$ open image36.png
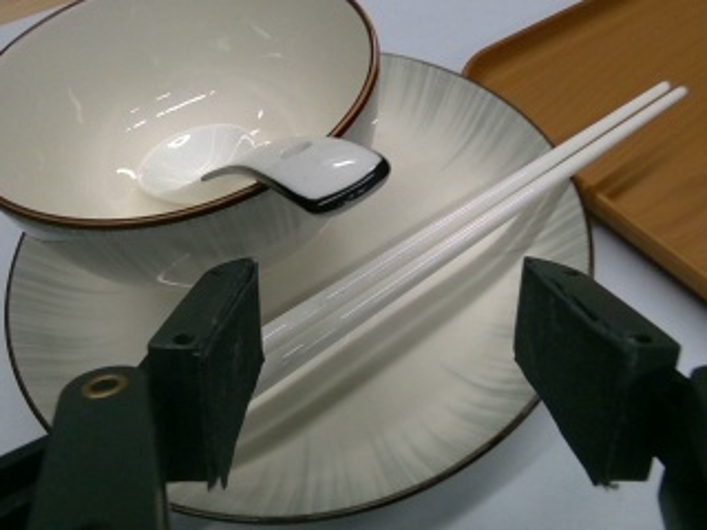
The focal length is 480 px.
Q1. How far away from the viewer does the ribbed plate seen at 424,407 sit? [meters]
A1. 0.136 m

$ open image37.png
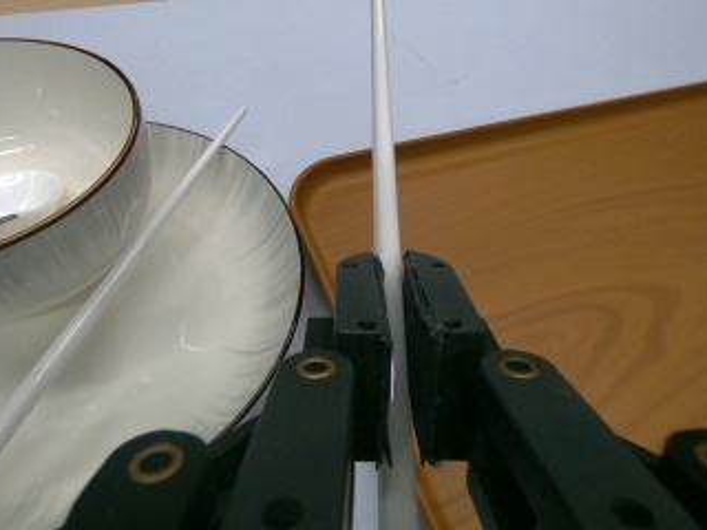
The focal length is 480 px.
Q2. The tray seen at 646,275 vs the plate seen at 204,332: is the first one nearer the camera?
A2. no

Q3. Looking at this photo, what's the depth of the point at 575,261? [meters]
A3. 0.232 m

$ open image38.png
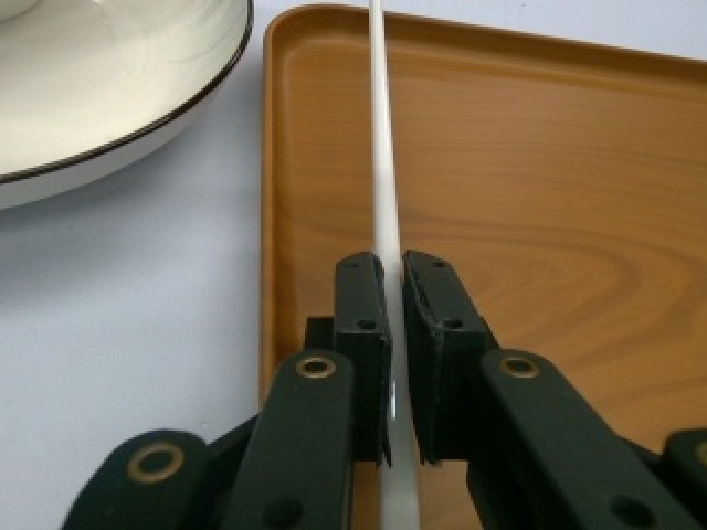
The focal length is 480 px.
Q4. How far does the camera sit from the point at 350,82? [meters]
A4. 0.186 m

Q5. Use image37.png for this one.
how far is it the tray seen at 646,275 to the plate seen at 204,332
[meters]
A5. 0.204 m

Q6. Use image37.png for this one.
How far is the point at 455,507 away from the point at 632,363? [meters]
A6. 0.099 m

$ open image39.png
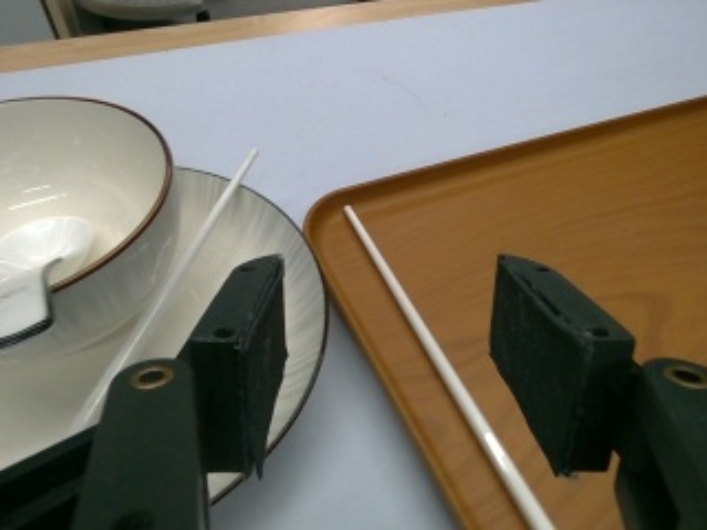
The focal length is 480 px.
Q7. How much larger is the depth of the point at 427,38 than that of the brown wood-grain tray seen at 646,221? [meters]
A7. 0.147 m

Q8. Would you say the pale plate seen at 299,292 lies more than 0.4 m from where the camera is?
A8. no

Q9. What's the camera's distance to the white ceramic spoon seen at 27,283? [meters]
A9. 0.124 m

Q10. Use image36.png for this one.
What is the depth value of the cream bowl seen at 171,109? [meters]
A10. 0.172 m

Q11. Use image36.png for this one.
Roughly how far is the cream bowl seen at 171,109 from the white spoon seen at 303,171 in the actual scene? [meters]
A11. 0.111 m

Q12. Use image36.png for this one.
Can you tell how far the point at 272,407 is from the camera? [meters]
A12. 0.142 m

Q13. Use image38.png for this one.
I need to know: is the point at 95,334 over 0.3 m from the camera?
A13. no

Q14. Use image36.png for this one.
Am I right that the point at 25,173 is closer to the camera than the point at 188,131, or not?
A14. yes

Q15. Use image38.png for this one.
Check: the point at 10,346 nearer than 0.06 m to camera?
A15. no

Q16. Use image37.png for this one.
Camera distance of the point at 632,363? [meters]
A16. 0.201 m

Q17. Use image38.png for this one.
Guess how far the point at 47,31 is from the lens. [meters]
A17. 0.159 m

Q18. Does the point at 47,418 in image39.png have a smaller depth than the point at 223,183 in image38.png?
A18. no

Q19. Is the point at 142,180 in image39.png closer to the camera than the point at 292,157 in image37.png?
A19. yes

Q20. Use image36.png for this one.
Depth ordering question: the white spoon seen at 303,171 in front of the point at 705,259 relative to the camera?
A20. yes

